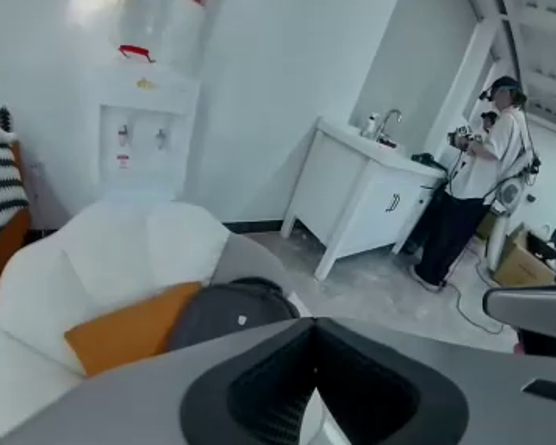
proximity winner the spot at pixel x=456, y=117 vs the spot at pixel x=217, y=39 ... spot at pixel x=217, y=39
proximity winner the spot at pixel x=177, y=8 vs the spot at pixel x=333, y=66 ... spot at pixel x=177, y=8
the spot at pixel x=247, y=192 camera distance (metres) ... 1.3
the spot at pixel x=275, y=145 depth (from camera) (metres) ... 1.2
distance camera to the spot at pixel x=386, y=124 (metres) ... 1.4
